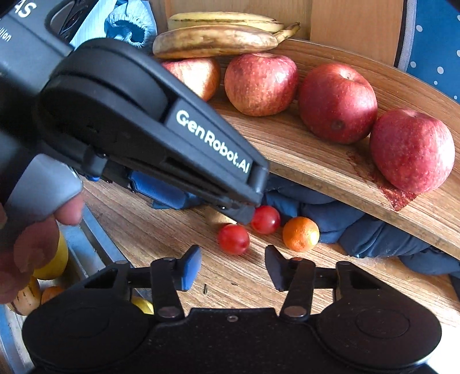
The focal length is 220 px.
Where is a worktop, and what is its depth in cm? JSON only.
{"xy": [144, 230], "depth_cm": 19.4}
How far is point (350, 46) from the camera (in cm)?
14.4
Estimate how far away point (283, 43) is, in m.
0.167
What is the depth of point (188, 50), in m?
0.144
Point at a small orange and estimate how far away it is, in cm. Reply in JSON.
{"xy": [300, 234], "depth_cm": 16.0}
